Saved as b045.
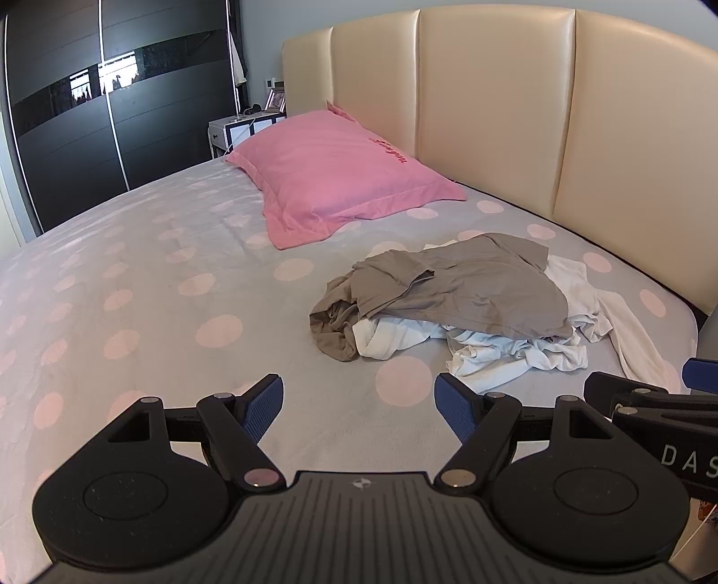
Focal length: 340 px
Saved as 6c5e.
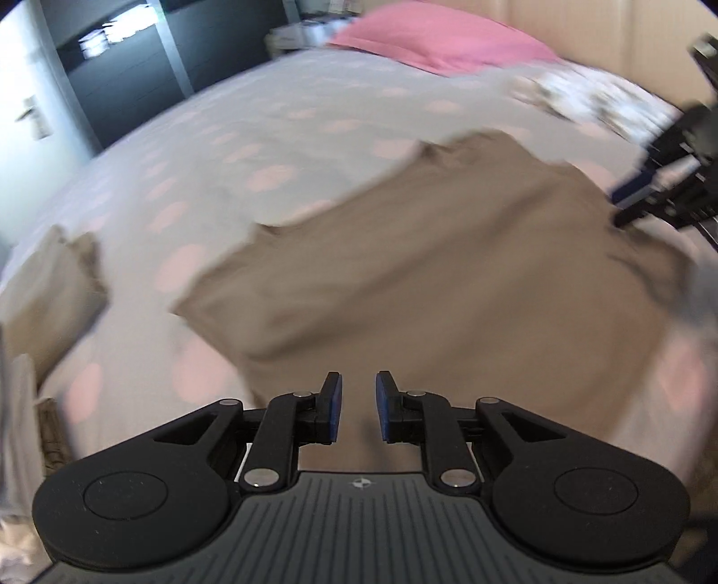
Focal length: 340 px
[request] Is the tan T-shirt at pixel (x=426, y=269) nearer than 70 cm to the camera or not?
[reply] Yes
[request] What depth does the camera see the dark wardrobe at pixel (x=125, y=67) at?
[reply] 139.6 cm
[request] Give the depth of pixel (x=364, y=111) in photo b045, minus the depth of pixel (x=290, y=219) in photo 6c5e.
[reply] 69.0 cm
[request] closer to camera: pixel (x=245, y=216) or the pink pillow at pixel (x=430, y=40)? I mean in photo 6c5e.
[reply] Pixel (x=245, y=216)
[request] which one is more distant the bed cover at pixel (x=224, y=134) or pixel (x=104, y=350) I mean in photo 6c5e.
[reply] The bed cover at pixel (x=224, y=134)
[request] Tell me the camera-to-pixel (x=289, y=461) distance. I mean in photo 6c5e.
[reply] 6.5 cm
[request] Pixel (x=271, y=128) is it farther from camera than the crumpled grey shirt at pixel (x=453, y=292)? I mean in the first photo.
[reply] Yes
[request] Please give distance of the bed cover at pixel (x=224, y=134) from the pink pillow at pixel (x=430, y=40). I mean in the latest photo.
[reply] 61.2 cm
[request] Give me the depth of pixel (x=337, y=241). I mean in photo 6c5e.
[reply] 31.5 cm
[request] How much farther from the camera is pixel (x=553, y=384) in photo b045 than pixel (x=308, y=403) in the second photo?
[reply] 25.9 cm
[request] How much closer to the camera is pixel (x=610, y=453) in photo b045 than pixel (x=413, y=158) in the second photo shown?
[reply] 34.6 cm
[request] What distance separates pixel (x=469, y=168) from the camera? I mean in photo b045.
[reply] 83.1 cm
